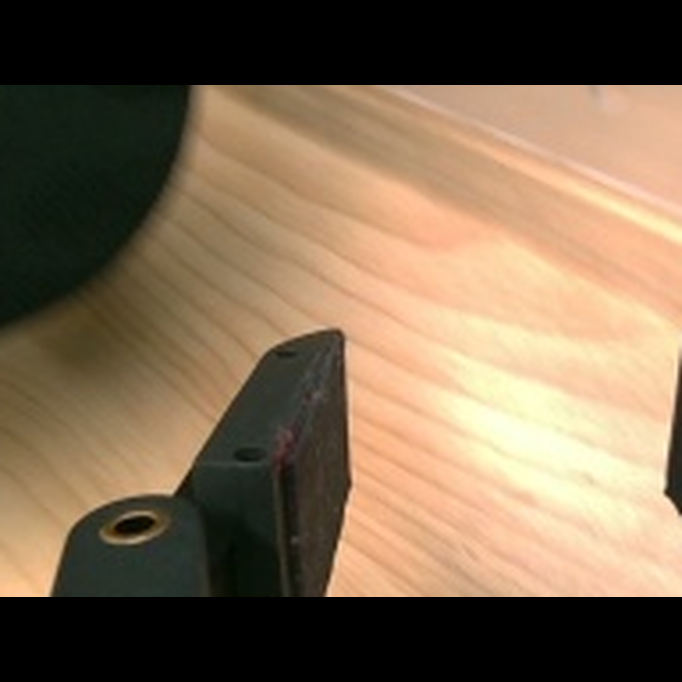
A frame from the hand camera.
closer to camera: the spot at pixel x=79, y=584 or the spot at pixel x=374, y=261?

The spot at pixel x=79, y=584

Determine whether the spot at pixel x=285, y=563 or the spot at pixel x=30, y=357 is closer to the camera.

The spot at pixel x=285, y=563

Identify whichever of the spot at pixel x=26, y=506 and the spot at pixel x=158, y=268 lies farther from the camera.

The spot at pixel x=158, y=268

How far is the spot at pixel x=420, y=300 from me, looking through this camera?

About 202 mm

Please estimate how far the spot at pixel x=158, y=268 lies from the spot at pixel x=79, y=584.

About 174 mm

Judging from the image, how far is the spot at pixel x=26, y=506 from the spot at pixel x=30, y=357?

About 46 mm

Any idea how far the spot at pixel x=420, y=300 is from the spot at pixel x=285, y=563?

About 131 mm

